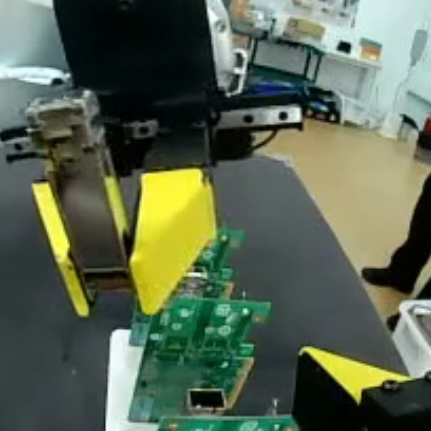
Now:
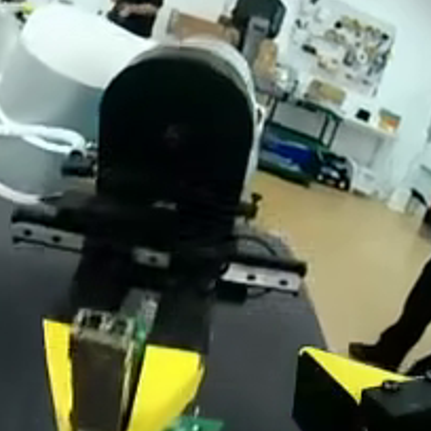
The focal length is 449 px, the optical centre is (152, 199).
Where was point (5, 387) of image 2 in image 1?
[40, 329]
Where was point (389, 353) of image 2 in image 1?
[402, 275]
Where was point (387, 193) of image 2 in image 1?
[378, 121]
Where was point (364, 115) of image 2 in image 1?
[345, 46]
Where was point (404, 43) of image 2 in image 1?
out of view
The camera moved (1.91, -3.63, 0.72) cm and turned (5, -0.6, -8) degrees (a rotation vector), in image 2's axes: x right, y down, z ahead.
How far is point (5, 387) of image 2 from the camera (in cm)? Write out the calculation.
Match in image 1: (40, 329)
Lens distortion: too large to triangulate
Depth ≈ 36.7 cm
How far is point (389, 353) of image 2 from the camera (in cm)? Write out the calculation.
Match in image 1: (402, 275)
Lens distortion: too large to triangulate
Depth ≈ 165.9 cm
